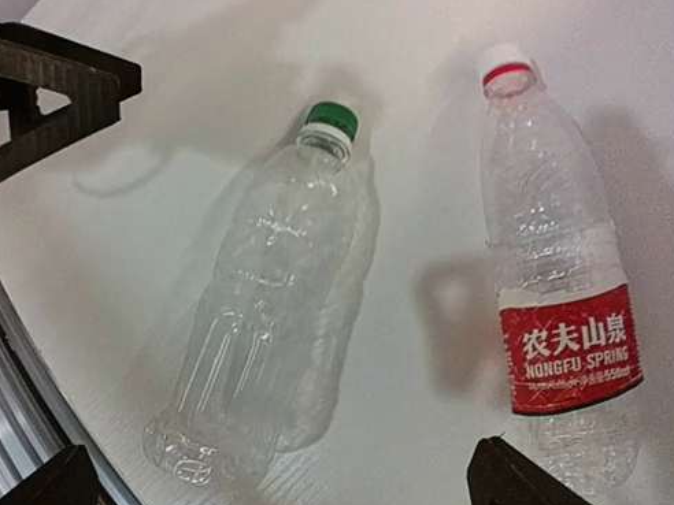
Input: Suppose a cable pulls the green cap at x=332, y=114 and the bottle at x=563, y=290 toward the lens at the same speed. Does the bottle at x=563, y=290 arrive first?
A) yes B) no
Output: A
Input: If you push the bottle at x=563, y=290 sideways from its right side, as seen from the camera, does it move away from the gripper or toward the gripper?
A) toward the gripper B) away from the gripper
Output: A
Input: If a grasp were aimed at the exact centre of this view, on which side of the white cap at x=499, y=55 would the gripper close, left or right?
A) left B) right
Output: A
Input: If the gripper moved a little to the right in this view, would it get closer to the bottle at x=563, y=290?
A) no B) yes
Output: B
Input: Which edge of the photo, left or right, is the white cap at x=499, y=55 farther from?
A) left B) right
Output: A
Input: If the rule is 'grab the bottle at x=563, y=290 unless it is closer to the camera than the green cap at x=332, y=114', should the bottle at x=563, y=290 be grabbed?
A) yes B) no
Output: B
